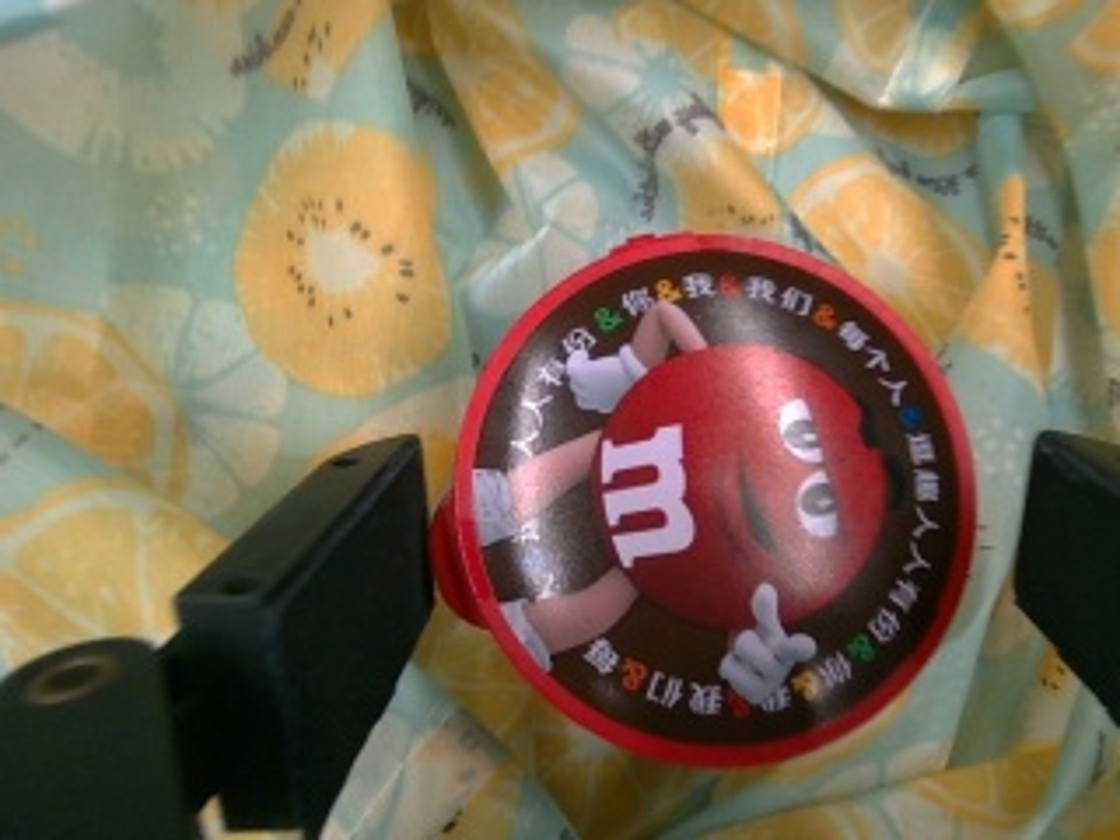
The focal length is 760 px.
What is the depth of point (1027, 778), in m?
0.137
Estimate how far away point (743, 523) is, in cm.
8.8
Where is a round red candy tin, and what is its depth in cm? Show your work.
Position in the image: (701, 540)
Opposite edges: (525, 319), (904, 683)
Apparent size = √((904 - 525)² + (683 - 319)²) = 525 px
Actual size ≈ 6.2 cm
Depth = focal length · actual size / apparent size = 760 · 6.2 / 525 = 9.0 cm
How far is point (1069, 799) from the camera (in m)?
0.132
